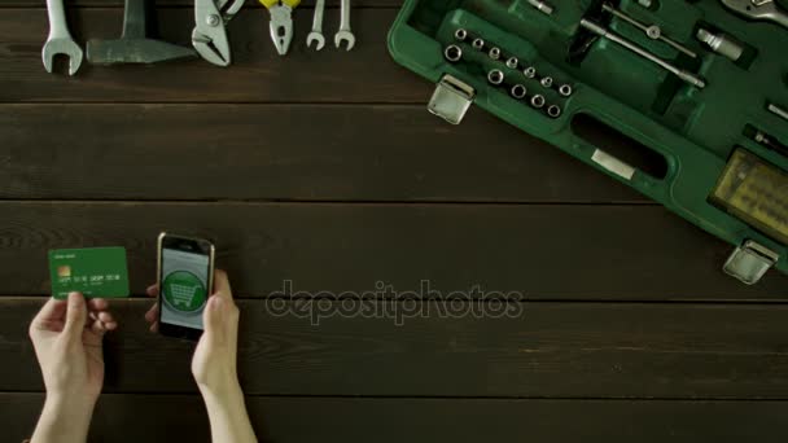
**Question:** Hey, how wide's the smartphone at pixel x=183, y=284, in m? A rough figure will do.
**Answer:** approximately 0.06 m

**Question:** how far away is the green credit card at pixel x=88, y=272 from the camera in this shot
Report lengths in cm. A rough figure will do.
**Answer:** approximately 100 cm

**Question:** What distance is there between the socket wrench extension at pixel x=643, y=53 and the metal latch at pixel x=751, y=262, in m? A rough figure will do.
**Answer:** approximately 0.26 m

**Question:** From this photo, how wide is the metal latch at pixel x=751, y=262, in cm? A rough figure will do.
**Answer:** approximately 5 cm

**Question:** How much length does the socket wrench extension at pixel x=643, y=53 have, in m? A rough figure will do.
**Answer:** approximately 0.15 m

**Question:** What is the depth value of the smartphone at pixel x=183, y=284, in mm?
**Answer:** approximately 992 mm

